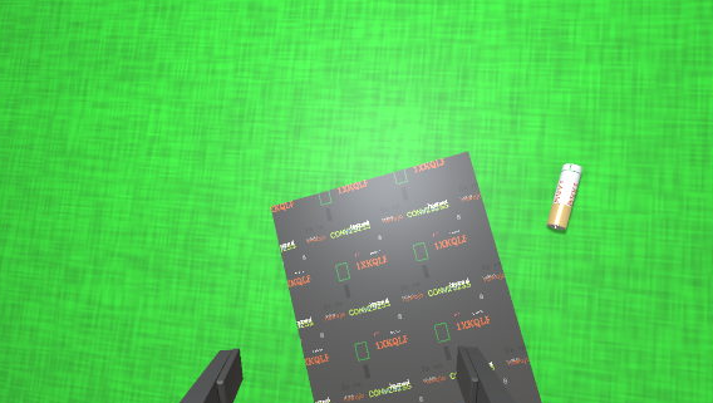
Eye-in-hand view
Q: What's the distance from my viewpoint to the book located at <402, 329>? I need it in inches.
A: Around 12 in
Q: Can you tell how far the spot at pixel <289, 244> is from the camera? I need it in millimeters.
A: Around 336 mm
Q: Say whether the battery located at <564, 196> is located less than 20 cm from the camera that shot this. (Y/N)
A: N
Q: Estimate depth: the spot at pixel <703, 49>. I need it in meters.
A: Around 0.35 m
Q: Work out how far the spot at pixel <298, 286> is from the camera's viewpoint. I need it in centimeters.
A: Around 33 cm
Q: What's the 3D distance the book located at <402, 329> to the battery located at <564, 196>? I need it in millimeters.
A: Around 162 mm
